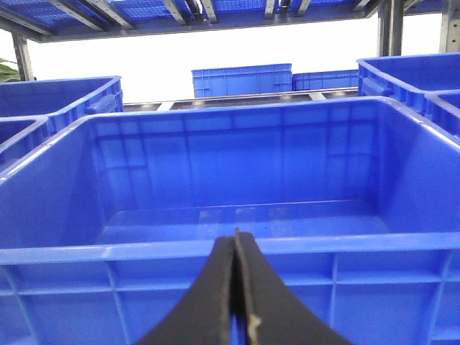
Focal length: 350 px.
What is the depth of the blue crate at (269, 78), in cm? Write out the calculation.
Real span ≈ 41.8 cm
Opposite edges: (193, 84), (291, 77)
Span in pixels = √((291 - 193)² + (84 - 77)²) = 98 px
Distance from the camera = focal length · real span / span in pixels = 350 · 41.8 / 98 = 149.3 cm
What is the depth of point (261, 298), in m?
0.077
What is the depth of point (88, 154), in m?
0.494
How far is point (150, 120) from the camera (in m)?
0.502
